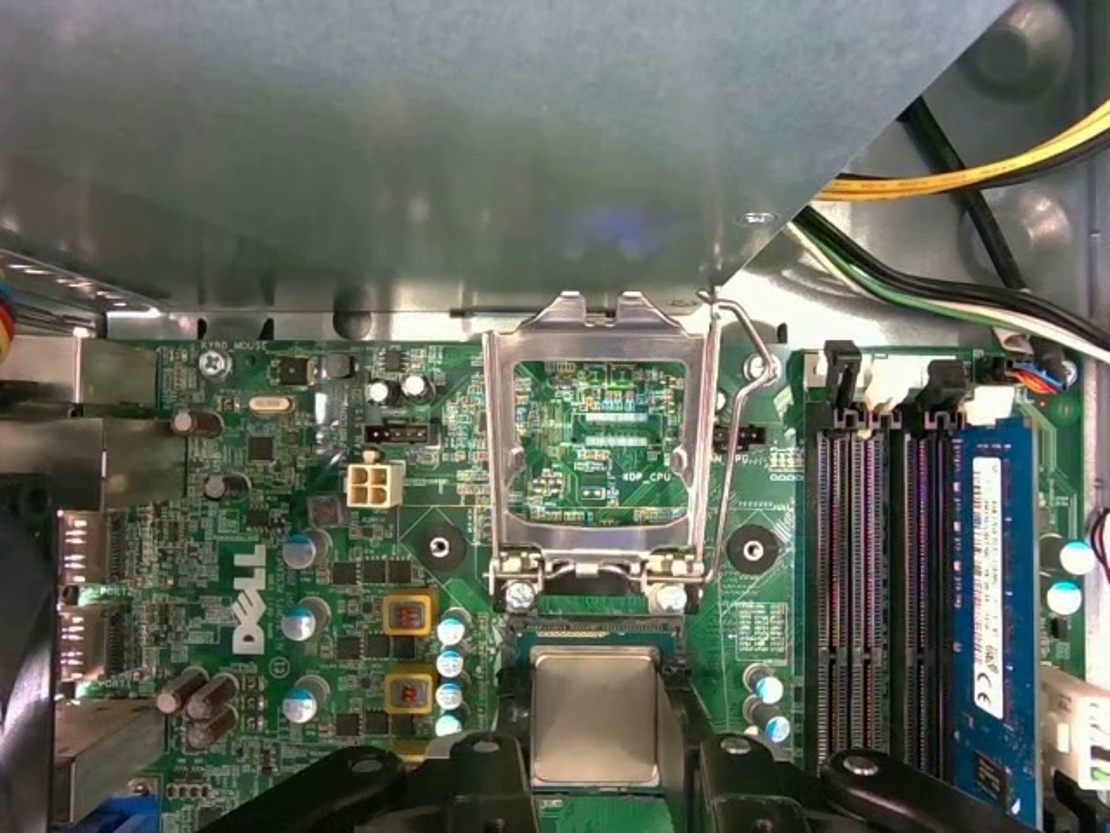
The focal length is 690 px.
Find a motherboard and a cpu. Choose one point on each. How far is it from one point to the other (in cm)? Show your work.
Motherboard: at (261, 452), depth ~ 16.7 cm
Cpu: at (595, 712), depth ~ 15.8 cm
Offset in the image plane ~ 10.1 cm
Depth offset = 16.7 - 15.8 = 0.9 cm
Distance = sqrt(offset in the image plane**2 + depth offset**2) = sqrt(10.1**2 + 0.9**2) = 10.1 cm
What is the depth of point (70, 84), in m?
0.064
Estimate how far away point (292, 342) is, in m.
0.167
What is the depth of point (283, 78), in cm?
6.2
